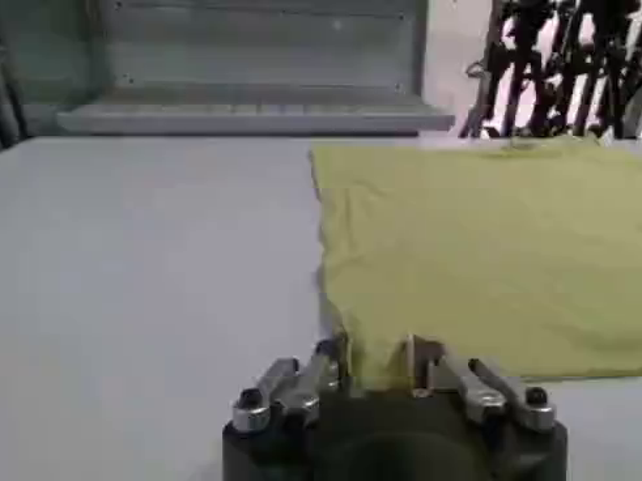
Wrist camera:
Query: What's the camera's distance to the surface at (7, 305), in inches?
Result: 10.4 inches
Query: If I'm looking through this camera, how far away is the surface at (196, 69), in inches?
Result: 50.4 inches
Query: Which would the camera see as farther away: the surface at (332, 174) or the surface at (195, 442)?
Result: the surface at (332, 174)
Query: What distance separates the surface at (332, 174) from the surface at (539, 264), in inches?
Result: 9.3 inches
Query: Is it the case that the surface at (109, 258) is closer to the camera than the surface at (296, 226)? (yes/no)
Result: yes
Query: What's the z-distance of the surface at (539, 264) from the camera, in inches?
Result: 12.0 inches
Query: Give me the direct distance from the surface at (296, 226) to the surface at (196, 69). (Unit: inches)
Result: 43.0 inches
